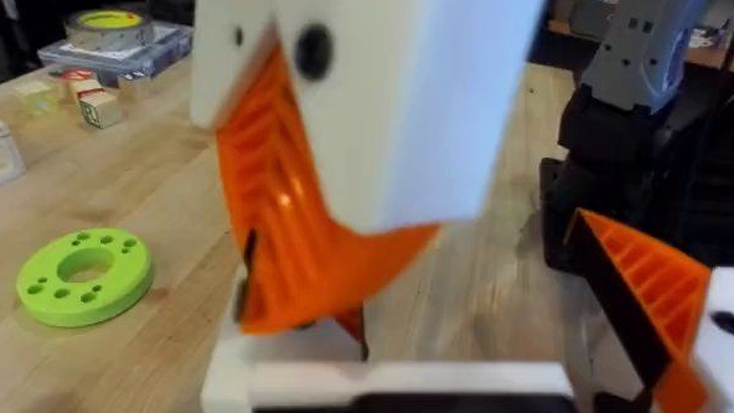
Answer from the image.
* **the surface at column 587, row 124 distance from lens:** 16 inches
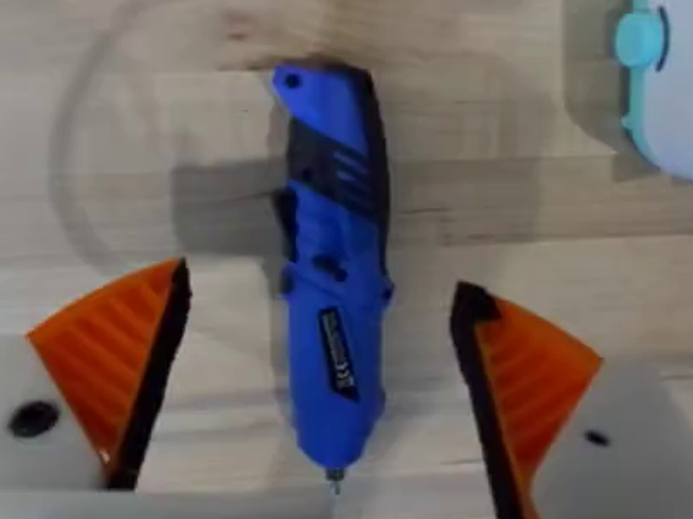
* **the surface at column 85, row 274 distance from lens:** 12 inches
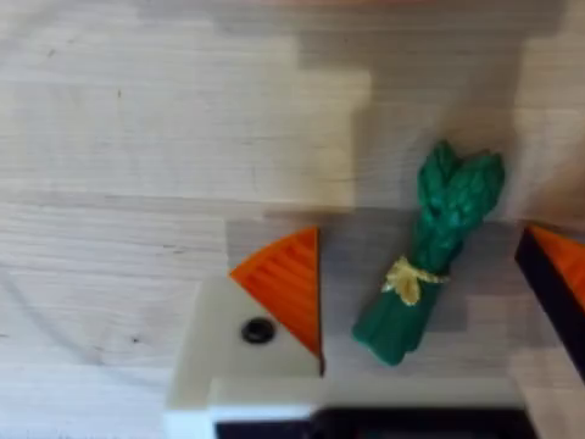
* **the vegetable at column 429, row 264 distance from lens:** 7 inches
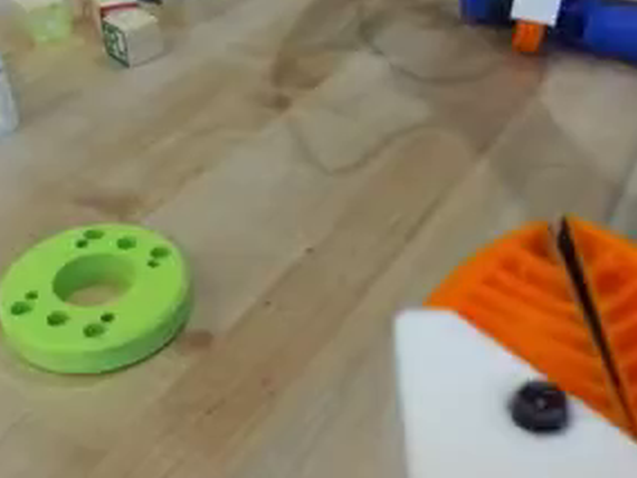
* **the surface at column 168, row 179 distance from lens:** 19 inches
